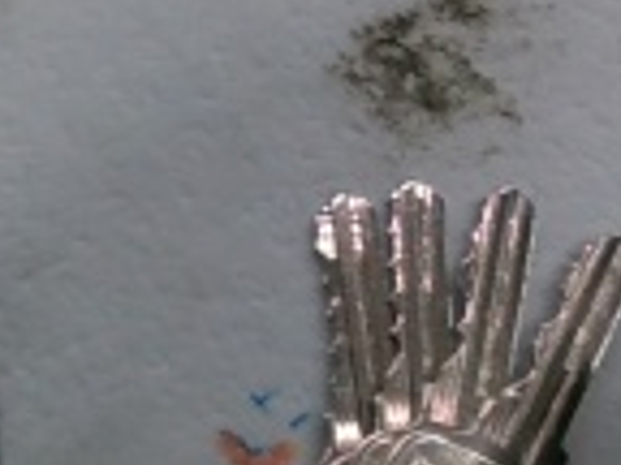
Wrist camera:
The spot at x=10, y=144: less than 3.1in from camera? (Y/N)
N.
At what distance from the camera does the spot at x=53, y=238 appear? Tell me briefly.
From the lens, the spot at x=53, y=238 is about 111mm away.
